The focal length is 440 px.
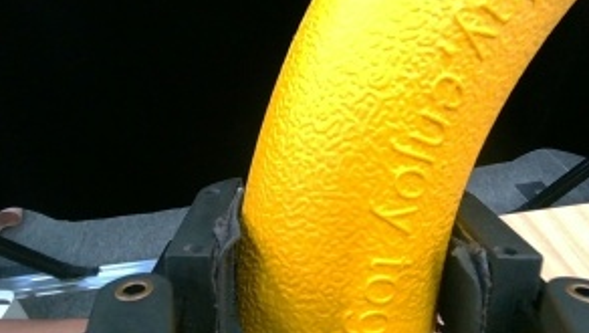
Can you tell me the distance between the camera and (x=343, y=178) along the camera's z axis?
2.88 inches

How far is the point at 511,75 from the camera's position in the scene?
7.5cm

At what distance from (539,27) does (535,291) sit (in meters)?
0.044

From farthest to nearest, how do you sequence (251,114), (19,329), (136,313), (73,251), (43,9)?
(73,251)
(251,114)
(43,9)
(19,329)
(136,313)

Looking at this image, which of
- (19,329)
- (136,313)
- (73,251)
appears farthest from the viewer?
(73,251)

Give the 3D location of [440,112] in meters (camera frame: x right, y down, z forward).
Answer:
(0.024, -0.009, 0.071)

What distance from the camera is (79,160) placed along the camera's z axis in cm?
127.3

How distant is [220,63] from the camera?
1121mm

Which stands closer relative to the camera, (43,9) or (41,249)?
(43,9)

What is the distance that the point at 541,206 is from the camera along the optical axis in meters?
1.484

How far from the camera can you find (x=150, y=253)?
143.1cm

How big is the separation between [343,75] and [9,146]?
140.5 centimetres

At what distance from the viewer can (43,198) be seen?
1350 mm

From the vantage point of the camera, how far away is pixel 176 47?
1.087 metres

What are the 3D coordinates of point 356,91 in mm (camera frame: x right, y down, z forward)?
(10, -12, 71)

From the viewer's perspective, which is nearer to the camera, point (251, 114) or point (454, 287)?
point (454, 287)

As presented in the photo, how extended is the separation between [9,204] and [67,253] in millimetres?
238

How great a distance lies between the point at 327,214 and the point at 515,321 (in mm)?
37

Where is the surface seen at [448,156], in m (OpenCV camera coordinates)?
(0.026, -0.002, 0.074)

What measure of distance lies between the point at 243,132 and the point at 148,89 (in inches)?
10.76

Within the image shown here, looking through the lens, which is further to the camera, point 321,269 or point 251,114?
point 251,114

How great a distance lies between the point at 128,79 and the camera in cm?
112.9

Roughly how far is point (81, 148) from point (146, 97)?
26.4 centimetres
